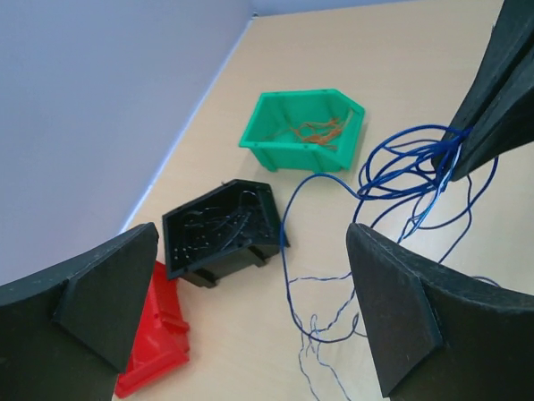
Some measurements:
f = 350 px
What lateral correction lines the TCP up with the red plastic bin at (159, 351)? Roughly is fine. left 14cm
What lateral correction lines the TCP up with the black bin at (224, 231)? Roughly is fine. left 6cm
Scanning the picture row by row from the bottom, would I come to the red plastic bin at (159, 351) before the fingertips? yes
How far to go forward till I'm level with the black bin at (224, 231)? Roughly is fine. 22cm
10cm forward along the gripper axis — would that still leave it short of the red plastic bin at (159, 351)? no
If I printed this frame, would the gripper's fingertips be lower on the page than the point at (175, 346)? no
